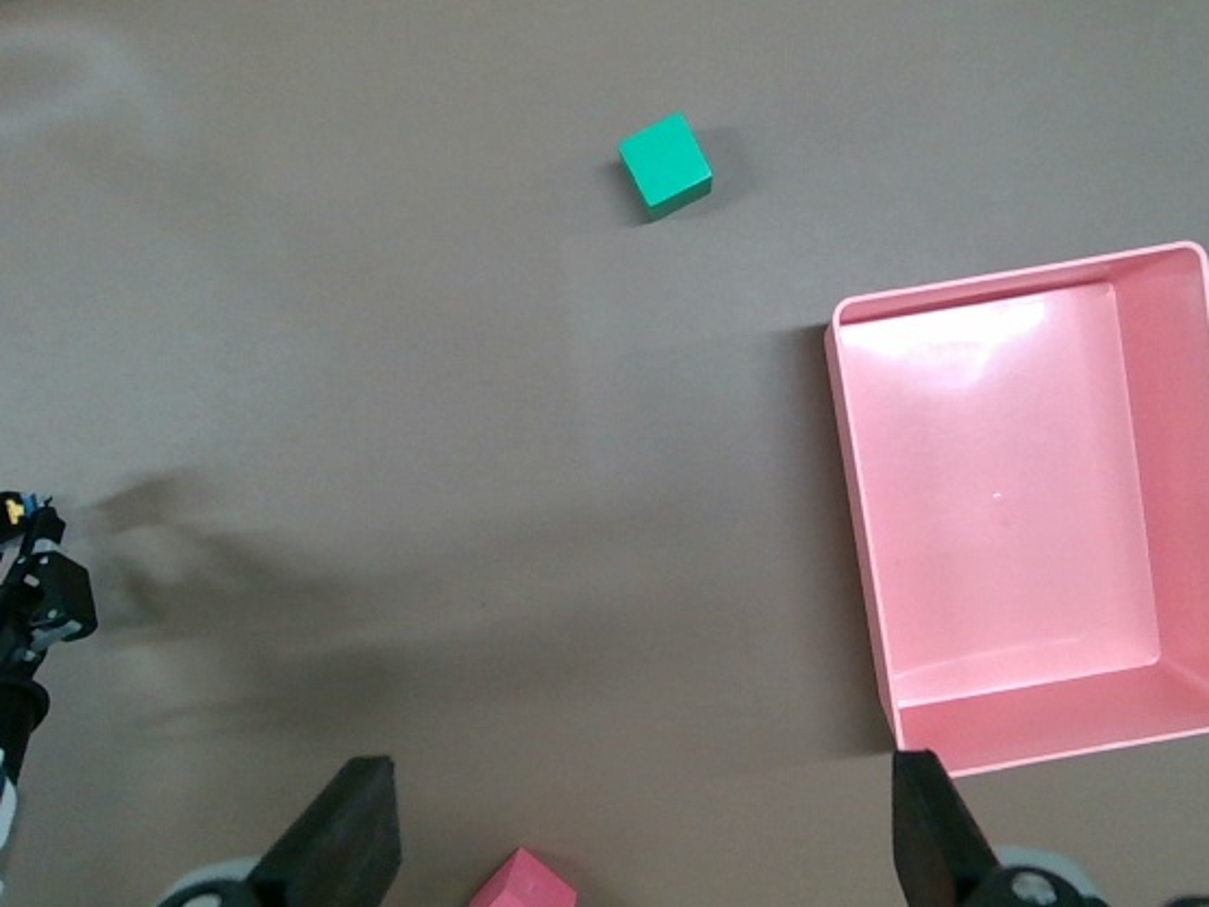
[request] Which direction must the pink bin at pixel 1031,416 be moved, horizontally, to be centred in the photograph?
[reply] Left.
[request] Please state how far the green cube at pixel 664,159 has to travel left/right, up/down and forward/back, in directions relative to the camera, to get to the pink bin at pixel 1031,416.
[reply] Right by 27.2 centimeters / down by 17.1 centimeters / forward by 5.9 centimeters.
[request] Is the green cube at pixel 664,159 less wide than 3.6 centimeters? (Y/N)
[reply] N.
